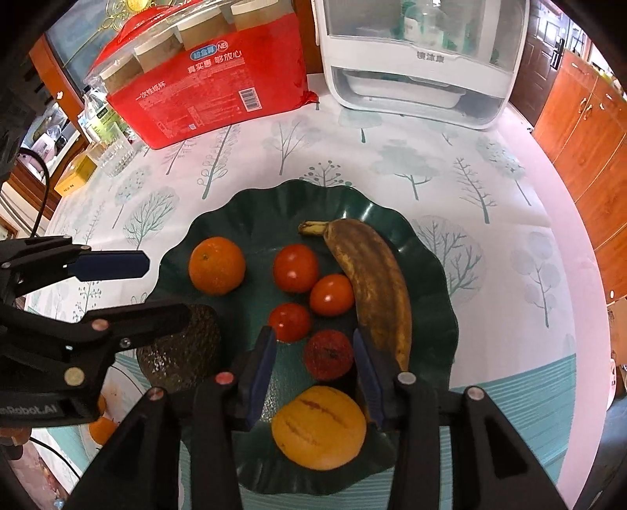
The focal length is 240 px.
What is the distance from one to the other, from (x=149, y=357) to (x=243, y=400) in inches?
4.00

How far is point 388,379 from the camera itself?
0.078m

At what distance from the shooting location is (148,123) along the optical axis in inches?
9.77

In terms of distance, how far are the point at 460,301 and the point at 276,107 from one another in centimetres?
32.8

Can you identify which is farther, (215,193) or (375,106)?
(375,106)

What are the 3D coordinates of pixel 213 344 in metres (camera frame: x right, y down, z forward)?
(-0.066, 0.049, 0.143)

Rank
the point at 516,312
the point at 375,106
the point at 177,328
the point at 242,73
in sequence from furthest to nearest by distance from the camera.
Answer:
1. the point at 375,106
2. the point at 242,73
3. the point at 516,312
4. the point at 177,328

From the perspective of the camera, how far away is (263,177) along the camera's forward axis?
9.47 inches

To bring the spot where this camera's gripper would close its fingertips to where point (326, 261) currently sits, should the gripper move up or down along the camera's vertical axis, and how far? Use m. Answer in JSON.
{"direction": "up", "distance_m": 0.043}

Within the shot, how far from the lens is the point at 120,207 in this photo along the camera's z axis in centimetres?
26.9

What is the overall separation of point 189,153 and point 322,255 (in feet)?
0.871

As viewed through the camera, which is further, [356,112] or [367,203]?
[356,112]

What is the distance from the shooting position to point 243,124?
29.4 centimetres

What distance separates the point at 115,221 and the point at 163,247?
0.466 ft

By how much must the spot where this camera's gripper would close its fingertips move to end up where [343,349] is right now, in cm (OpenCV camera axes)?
(1.6, 1.1, 0.6)

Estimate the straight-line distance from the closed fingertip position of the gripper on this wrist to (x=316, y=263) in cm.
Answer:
5.4

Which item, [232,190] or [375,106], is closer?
[232,190]

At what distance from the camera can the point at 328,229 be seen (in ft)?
0.573

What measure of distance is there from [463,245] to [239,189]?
23.0cm

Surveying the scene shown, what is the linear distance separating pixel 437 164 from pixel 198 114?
1.069 ft

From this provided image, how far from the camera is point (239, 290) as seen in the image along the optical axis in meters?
0.185

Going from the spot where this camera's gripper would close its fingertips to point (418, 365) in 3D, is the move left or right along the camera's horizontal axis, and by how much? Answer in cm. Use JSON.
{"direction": "right", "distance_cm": 6.5}

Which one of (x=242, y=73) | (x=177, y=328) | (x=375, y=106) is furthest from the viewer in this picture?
(x=375, y=106)

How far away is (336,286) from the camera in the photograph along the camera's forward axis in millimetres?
153

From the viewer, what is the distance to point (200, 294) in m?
0.187

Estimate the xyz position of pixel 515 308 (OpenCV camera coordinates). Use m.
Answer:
(0.179, 0.034, 0.155)

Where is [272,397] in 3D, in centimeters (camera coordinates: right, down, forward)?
(-3.0, 9.1, 15.2)
